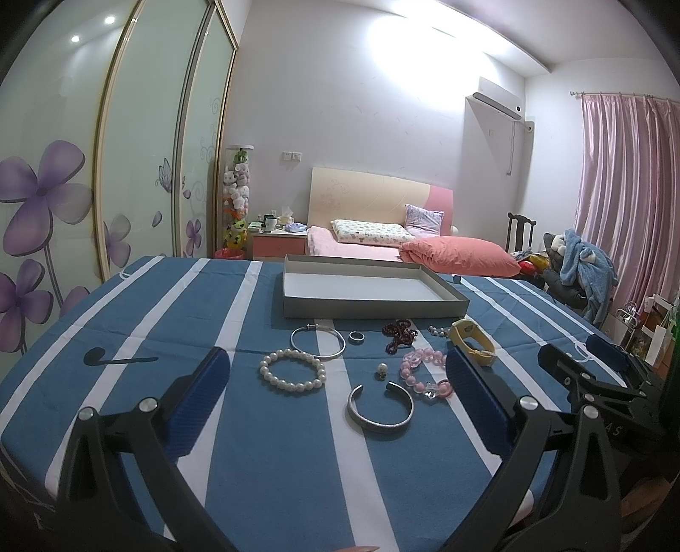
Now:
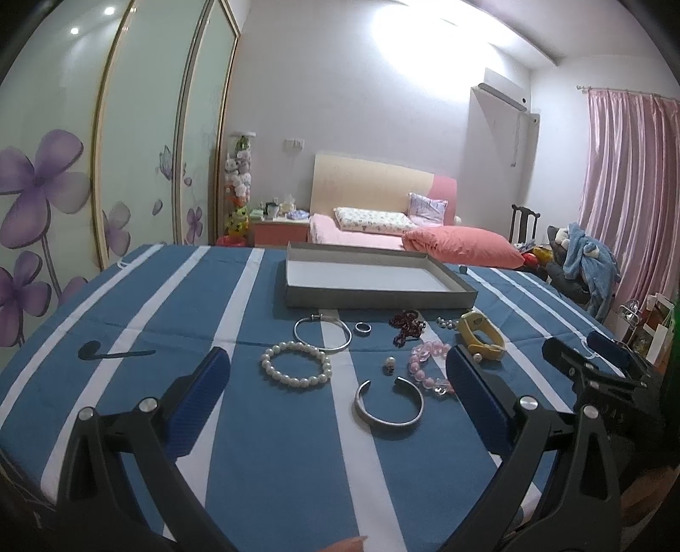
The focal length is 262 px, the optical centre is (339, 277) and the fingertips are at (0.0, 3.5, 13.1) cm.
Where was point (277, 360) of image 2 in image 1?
[274, 367]
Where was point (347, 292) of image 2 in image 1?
[342, 302]
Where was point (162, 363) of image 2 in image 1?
[164, 368]
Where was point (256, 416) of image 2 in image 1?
[254, 418]
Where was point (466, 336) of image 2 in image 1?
[457, 343]
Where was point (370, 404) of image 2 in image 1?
[362, 408]
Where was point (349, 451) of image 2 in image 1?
[342, 452]
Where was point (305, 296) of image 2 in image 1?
[302, 307]
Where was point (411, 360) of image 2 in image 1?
[403, 366]
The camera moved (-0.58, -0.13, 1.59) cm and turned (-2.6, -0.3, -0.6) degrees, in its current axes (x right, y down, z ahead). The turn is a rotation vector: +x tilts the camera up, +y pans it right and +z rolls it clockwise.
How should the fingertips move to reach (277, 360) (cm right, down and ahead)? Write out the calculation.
In image 1: (274, 367)
Lens distortion: small
Corrected for the turn = (274, 367) rotated by (2.6, 0.3, 0.6) degrees = (276, 353)
Disparity in y = 353 - 360 = -7 px, too small to triangulate
Estimated depth ≈ 26.5 cm
Right of the camera ≈ -6.7 cm
Down from the camera ≈ 9.0 cm
Offset = (right, down, depth) - fingertips = (-6.7, 9.0, 26.5) - (0.0, 3.5, 13.1) = (-6.7, 5.5, 13.4) cm
Between the fingers? no
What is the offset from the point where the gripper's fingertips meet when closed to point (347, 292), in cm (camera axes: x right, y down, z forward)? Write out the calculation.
In image 1: (342, 302)
Lens distortion: small
Corrected for the turn = (342, 302) rotated by (2.6, 0.3, 0.6) degrees = (343, 290)
Disparity in x = 343 - 347 = -4 px, too small to triangulate
Estimated depth ≈ 36.9 cm
Right of the camera ≈ 1.0 cm
Down from the camera ≈ 2.2 cm
Offset = (right, down, depth) - fingertips = (1.0, 2.2, 36.9) - (0.0, 3.5, 13.1) = (1.0, -1.3, 23.8) cm
Between the fingers? no
